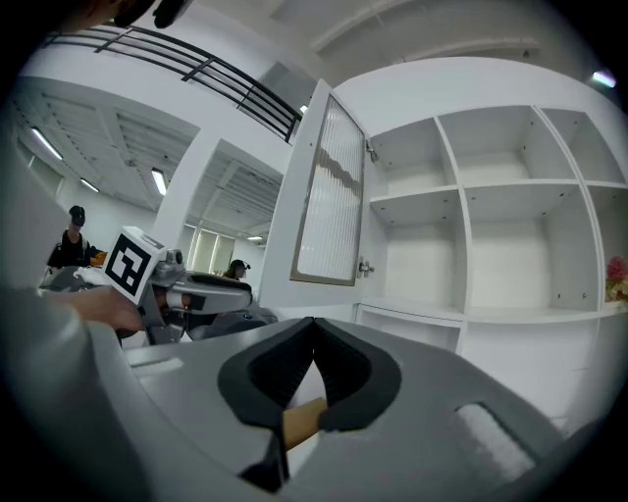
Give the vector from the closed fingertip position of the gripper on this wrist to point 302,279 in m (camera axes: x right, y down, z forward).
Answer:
(-0.012, 0.003, 0.154)

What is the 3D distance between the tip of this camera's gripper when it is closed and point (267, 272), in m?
0.127

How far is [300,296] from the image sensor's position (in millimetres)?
256

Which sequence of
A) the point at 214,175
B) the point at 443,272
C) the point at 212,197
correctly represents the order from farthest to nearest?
1. the point at 212,197
2. the point at 214,175
3. the point at 443,272

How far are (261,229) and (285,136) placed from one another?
3259 millimetres

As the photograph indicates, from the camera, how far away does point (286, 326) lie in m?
0.092

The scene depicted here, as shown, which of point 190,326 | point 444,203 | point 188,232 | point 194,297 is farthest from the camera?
point 188,232

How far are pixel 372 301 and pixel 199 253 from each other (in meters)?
5.569

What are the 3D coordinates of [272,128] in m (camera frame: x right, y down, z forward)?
(-0.531, -1.544, 1.579)

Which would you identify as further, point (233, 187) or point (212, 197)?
point (212, 197)

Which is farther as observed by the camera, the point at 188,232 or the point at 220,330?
the point at 188,232

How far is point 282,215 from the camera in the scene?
0.235 meters

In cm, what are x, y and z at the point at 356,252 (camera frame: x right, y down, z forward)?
(11.6, 1.1, 38.9)

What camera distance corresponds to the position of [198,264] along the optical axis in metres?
4.237

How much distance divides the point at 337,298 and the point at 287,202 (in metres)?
0.231

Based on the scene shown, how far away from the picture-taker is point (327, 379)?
0.084 metres

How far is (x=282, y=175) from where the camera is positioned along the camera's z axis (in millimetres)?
1564

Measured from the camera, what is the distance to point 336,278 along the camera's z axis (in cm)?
32.6

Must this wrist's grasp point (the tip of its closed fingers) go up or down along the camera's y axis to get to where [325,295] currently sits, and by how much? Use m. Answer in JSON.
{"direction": "down", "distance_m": 0.045}

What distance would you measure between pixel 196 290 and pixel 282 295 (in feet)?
0.410

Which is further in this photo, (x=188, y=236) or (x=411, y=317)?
(x=188, y=236)

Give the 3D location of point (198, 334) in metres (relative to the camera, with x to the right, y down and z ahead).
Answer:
(-0.428, 0.323, 0.426)

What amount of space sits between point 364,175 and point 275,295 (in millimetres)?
451

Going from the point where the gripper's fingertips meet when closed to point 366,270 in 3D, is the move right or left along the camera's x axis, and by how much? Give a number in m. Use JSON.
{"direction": "right", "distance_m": 0.159}

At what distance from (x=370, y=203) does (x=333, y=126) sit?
25.5cm

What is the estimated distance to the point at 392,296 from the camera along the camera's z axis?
54.1cm

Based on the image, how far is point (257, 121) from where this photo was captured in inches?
55.67
